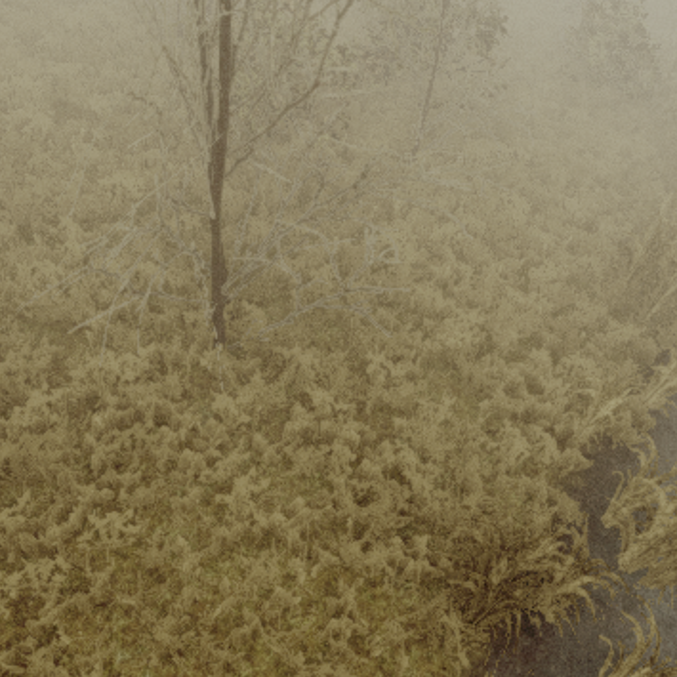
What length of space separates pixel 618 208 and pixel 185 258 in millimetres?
8961

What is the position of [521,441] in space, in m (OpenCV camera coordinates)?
(2.29, 1.24, 7.57)

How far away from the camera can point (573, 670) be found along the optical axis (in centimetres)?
668

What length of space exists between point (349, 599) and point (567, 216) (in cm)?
832

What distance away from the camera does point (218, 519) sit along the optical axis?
7.15m

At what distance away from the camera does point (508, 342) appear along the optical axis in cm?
891

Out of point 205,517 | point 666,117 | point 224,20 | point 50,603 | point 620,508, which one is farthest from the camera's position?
point 666,117

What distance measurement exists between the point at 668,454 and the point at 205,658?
6.37 metres

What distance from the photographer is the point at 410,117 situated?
1198cm

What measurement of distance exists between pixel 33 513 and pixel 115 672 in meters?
1.72

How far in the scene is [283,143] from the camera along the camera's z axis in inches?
456

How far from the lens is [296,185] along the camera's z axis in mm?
8172

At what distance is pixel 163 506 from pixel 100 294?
9.55 feet

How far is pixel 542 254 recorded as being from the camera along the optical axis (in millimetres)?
10475

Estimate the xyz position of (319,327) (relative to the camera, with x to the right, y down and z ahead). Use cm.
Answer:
(-22, -21, 891)

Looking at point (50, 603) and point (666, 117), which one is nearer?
point (50, 603)

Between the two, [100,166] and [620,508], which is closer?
[620,508]

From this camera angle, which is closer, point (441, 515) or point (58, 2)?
point (441, 515)

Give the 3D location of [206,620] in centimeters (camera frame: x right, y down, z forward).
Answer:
(-115, 256, 648)

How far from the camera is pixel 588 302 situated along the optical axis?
32.1 feet

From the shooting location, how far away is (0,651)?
20.5 feet

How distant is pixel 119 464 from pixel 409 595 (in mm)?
3416

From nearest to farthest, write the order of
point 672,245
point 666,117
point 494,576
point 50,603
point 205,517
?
point 494,576
point 50,603
point 205,517
point 672,245
point 666,117
